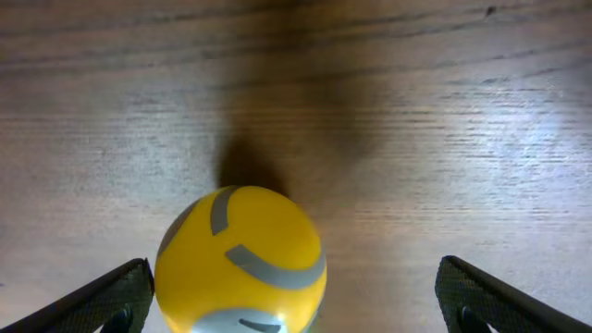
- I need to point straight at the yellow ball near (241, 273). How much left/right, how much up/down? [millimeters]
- left by 14 millimeters, up by 9 millimeters
